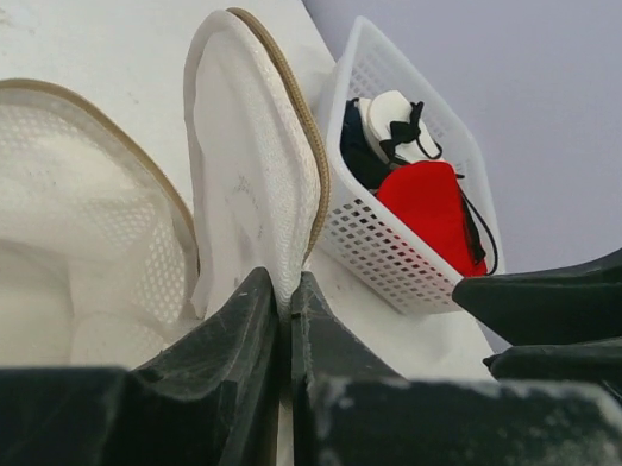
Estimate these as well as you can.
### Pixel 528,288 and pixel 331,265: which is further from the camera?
pixel 331,265

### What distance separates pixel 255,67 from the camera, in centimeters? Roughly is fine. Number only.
14

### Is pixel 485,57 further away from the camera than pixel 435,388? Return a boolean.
true

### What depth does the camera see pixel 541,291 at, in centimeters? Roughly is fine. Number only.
26

